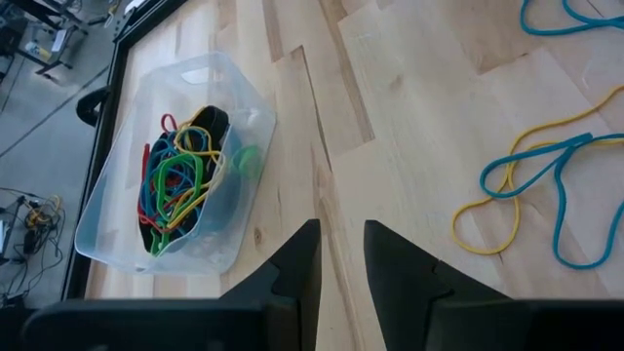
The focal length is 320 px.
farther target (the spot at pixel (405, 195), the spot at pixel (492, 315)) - the spot at pixel (405, 195)
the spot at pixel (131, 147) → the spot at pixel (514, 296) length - 499 mm
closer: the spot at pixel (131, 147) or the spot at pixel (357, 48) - the spot at pixel (357, 48)
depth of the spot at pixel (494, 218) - 195 mm
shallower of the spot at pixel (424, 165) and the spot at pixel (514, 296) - the spot at pixel (514, 296)
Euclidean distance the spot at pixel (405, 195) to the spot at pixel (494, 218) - 59 mm
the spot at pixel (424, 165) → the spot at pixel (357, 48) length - 144 mm
